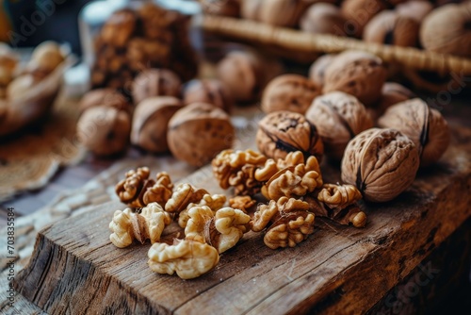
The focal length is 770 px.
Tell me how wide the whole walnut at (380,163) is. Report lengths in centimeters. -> 3.5 cm
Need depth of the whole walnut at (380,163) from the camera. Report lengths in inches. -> 14.4 in
